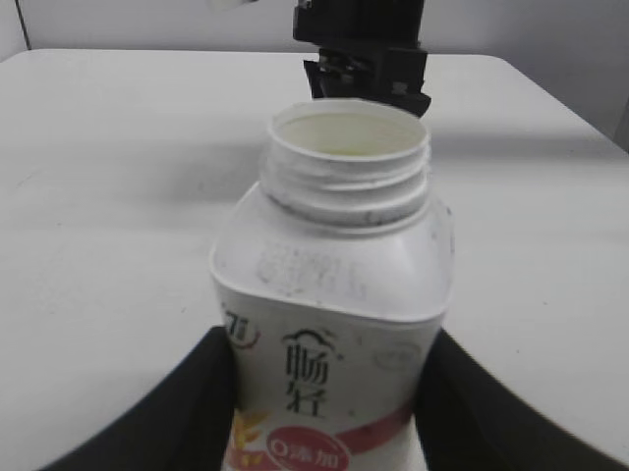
Is the spot at (x=309, y=313) further away from the camera than the spot at (x=7, y=439)?
No
what depth is the spot at (x=303, y=389) at
Use millimetres.
97 mm
From where this photo was taken, how far away is the spot at (x=210, y=423), in millimetres?
94 mm
